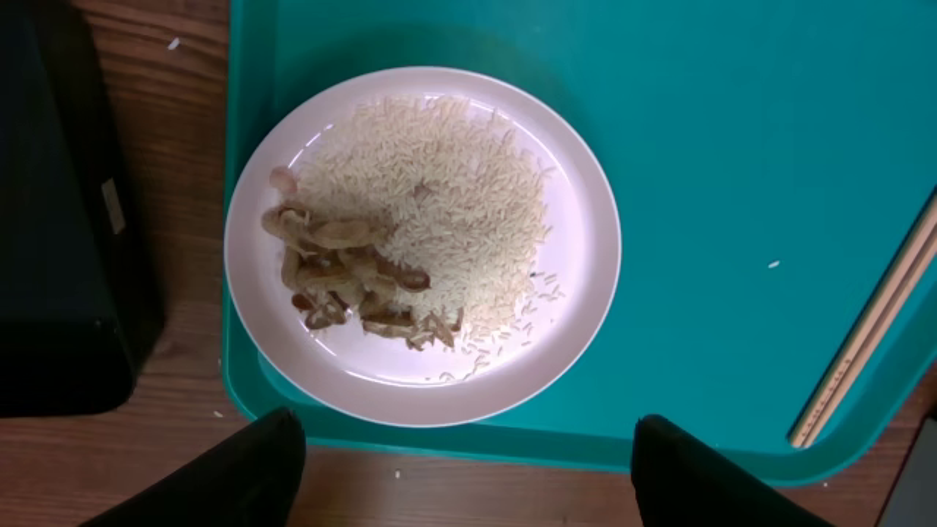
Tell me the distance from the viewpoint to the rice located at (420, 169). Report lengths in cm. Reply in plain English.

Seen from the camera, the rice located at (420, 169) lies at a depth of 21.4 centimetres.

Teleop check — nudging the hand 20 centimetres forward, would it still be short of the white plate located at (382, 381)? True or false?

False

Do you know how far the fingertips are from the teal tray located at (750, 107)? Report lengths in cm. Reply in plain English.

The teal tray lies roughly 22.1 centimetres from the fingertips.

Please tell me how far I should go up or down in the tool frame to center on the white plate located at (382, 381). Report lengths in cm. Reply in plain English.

The up/down offset of the white plate located at (382, 381) from the tool axis, in the gripper frame, is 10.2 centimetres down.

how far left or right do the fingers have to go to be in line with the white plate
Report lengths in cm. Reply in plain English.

The arm's lateral step to align the jaws with the white plate is 4.8 centimetres to the left.

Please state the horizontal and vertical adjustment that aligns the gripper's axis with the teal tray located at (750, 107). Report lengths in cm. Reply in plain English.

The alignment correction needed for the teal tray located at (750, 107) in the gripper's frame is 13.6 centimetres to the right and 4.1 centimetres up.

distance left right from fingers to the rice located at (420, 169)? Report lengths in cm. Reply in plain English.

The horizontal offset in the image from the tool tip to the rice located at (420, 169) is 2.2 centimetres to the left.

